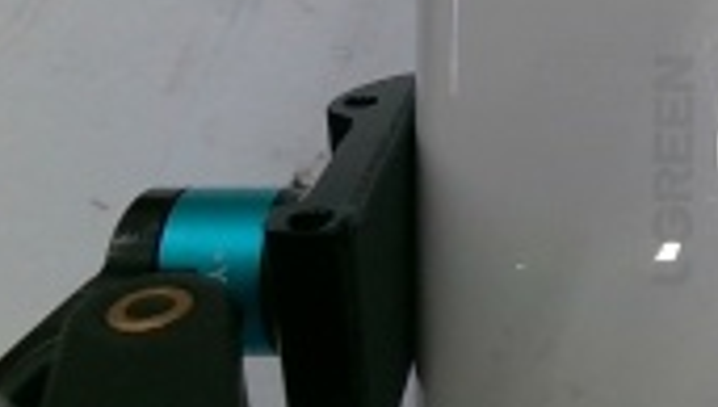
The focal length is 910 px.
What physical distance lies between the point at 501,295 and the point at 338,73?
0.590 ft

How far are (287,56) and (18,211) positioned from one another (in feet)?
0.282

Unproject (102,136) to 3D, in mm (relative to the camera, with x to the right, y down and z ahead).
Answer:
(-71, -20, 281)

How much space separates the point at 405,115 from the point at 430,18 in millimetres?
12

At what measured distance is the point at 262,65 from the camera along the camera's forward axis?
27.4cm

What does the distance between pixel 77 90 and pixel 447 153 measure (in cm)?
21.1

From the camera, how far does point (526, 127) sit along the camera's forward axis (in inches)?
3.70

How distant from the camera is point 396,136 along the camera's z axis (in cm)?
9.6

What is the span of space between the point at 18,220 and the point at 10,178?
0.50 inches

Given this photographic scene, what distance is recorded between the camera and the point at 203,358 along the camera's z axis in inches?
2.77

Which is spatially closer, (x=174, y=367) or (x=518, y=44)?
(x=174, y=367)

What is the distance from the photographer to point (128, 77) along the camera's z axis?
0.283 meters

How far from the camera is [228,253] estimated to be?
3.47 inches

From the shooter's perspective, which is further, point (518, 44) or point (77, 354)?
point (518, 44)

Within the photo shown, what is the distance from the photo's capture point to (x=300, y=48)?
27.2cm

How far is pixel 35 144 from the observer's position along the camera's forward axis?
0.285 m

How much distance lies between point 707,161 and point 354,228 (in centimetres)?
3.8

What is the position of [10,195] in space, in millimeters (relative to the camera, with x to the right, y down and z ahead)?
(-95, -3, 284)

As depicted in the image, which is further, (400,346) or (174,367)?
(400,346)

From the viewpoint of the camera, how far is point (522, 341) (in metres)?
0.096

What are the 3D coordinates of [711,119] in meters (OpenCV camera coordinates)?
(0.036, -0.009, 0.089)
